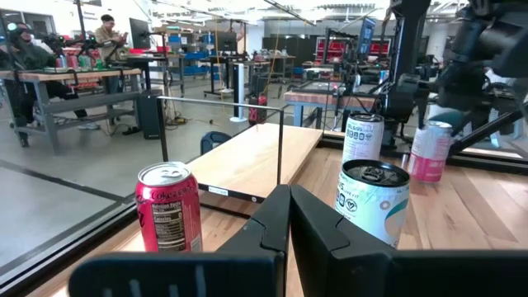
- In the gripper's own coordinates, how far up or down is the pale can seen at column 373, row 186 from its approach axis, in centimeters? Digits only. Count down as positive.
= 4.0
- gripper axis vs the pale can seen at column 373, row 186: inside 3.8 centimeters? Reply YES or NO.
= NO
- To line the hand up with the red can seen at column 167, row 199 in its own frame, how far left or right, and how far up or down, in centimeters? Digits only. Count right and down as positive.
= (-10.7, 8.0)
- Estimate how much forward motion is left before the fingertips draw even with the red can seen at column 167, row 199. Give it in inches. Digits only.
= 5.3
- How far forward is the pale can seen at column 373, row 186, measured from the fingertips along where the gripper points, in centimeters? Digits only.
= 8.8
